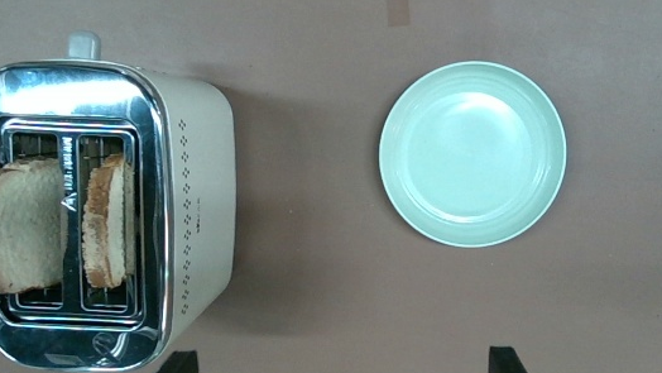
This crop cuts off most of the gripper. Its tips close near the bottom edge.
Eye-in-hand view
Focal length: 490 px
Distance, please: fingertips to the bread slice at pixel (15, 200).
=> 0.323 meters
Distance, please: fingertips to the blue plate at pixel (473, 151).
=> 0.400 meters
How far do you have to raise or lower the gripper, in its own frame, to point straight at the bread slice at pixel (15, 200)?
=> 0.026 meters up
